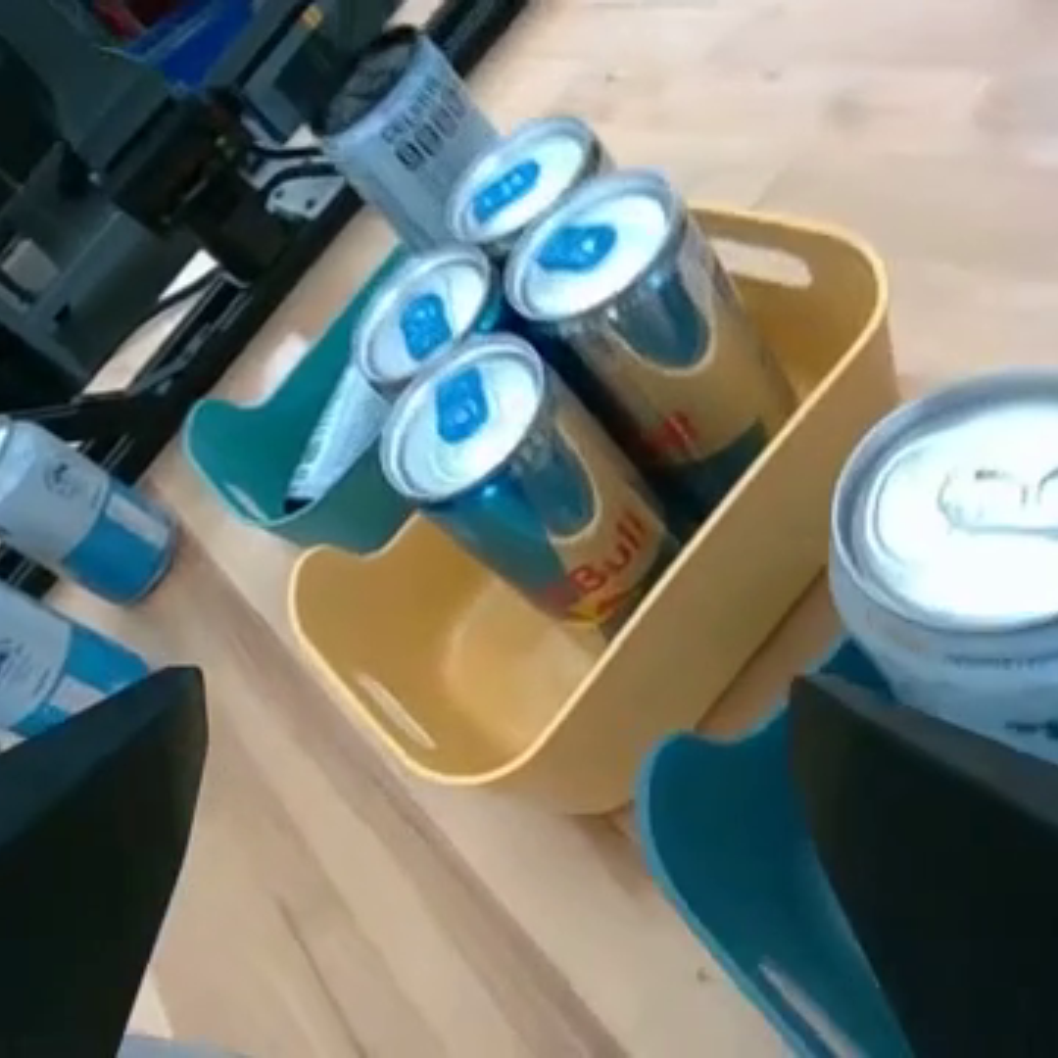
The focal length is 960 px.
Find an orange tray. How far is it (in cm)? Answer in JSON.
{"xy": [506, 706], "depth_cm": 36.5}
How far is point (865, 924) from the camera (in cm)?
9.1
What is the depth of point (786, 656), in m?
0.31
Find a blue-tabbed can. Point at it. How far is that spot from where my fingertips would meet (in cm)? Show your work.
Where the fingertips would meet: at (499, 698), depth: about 10.9 cm
Blue-tabbed can: at (24, 483), depth: about 50.5 cm
Ahead = object depth - fingertip depth = 50.5 - 10.9 = 39.6 cm
Right of the fingertips: about -21.4 cm
Down from the fingertips: about -4.6 cm
Total distance = sqrt(ahead^2 + right^2 + down^2) = sqrt(39.6^2 + (-21.4)^2 + (-4.6)^2) = 45.2 cm
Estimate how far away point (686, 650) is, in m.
0.28
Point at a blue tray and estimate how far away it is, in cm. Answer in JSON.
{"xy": [715, 797], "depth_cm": 24.3}
